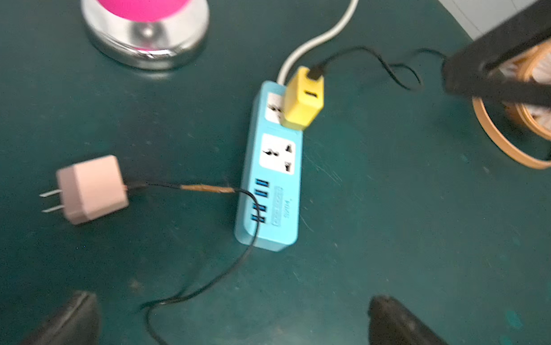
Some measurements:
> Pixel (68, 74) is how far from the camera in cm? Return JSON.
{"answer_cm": 27.1}
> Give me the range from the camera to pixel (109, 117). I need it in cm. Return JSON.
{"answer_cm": 27.2}
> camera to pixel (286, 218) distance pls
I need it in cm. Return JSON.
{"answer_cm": 26.9}
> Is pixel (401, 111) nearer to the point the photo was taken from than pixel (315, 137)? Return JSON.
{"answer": false}
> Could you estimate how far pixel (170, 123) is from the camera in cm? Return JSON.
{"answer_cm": 29.5}
